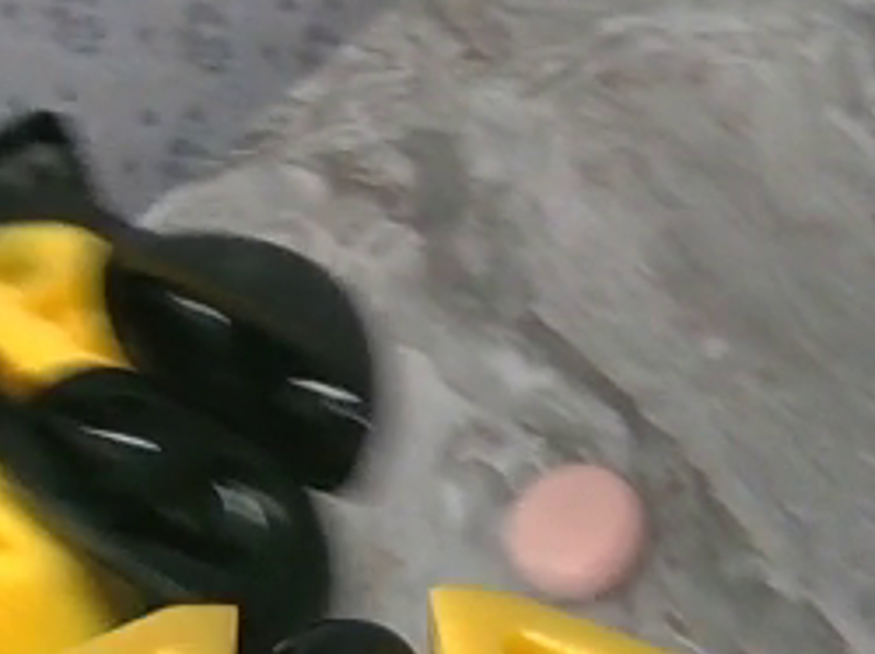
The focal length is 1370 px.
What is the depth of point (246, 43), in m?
0.875
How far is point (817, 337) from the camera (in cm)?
50.2
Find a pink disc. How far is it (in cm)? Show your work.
Position in the image: (575, 529)
Endpoints: (531, 487), (622, 578)
Size in pixels = sqrt((622 - 531)^2 + (578 - 487)^2) = 129 px
Real size ≈ 4.6 cm
Distance from the camera = focal length * real size / size in pixels = 1370 * 4.6 / 129 = 48.9 cm
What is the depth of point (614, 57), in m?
0.688
